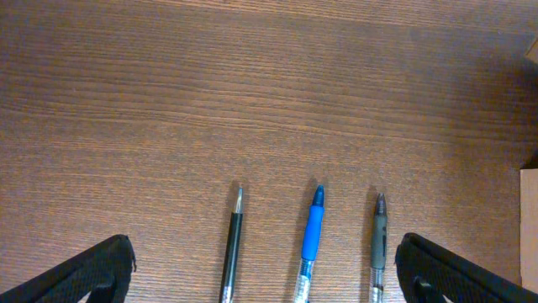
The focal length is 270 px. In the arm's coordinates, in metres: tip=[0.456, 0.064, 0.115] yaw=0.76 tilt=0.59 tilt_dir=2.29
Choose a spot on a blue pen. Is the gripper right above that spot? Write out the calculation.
Blue pen: pixel (311, 241)
Going straight down, the gripper lands at: (263, 215)
Error right in the image ~ 0.037 m
Error up in the image ~ -0.018 m
Image right, in the arm's axes = (cos(yaw), sin(yaw)) = (cos(0.76), sin(0.76)) = (0.725, 0.689)
Image up, in the arm's axes = (-sin(yaw), cos(yaw)) = (-0.689, 0.725)
Move = error right * image right + error up * image up = 0.037 * (0.725, 0.689) + (-0.018) * (-0.689, 0.725) = (0.039, 0.012) m
New position = tip + move = (0.456, 0.064) + (0.039, 0.012) = (0.495, 0.076) m
Distance to move = sqrt(0.039**2 + 0.012**2) = 0.041 m
Lined up (within 0.02 m)? 0.041 >= 0.02, so no
